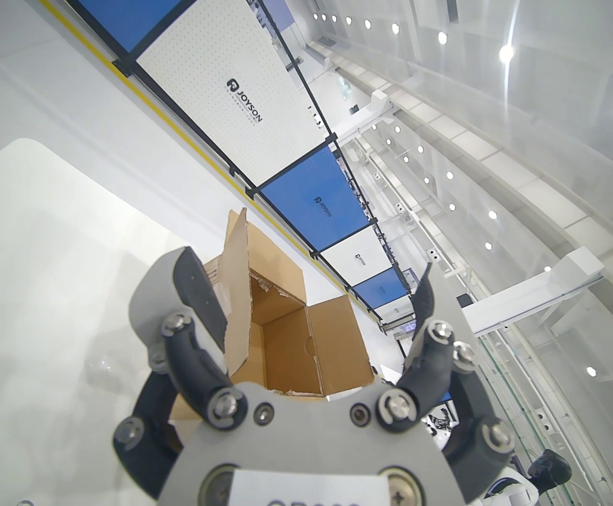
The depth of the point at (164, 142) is 5.9 ft.
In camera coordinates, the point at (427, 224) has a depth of 22.9 ft.
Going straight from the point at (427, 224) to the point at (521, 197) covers 9.2 ft.
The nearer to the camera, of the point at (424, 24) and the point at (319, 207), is the point at (319, 207).
